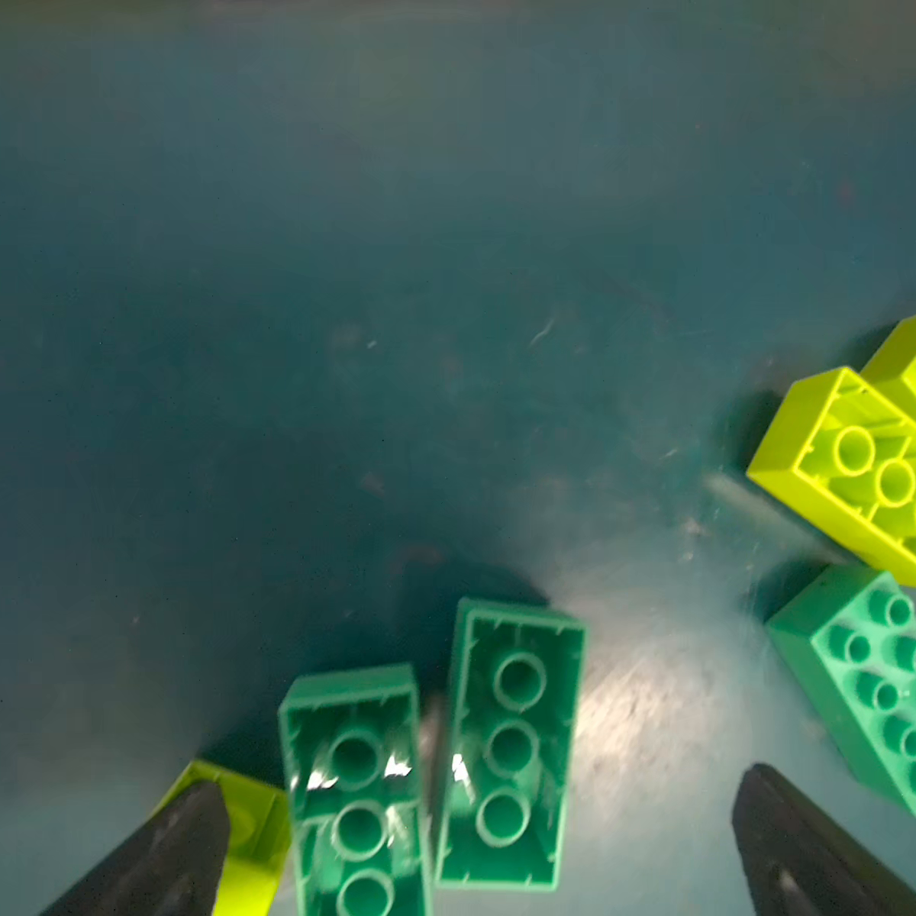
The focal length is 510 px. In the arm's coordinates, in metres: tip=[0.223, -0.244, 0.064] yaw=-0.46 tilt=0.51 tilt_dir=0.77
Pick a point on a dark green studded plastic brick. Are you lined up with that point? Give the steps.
Dark green studded plastic brick: at (860, 653)
Spot straight below the gripper: (450, 688)
Offset right in the image ≈ 0.117 m
Offset up in the image ≈ 0.002 m
Image right, in the arm's axes = (cos(yaw), sin(yaw)) = (cos(-0.46), sin(-0.46)) = (0.896, -0.444)
Image up, in the arm's axes = (-sin(yaw), cos(yaw)) = (0.444, 0.896)
Move = offset right · image right + offset up · image up = 0.117 · (0.896, -0.444) + 0.002 · (0.444, 0.896) = (0.106, -0.050) m
Goal = tip + move = (0.223, -0.244) + (0.106, -0.050) = (0.329, -0.294) m
Distance to move = √(0.106² + (-0.050)²) = 0.117 m
Lined up (within 0.02 m)? 0.117 ≥ 0.02, so no
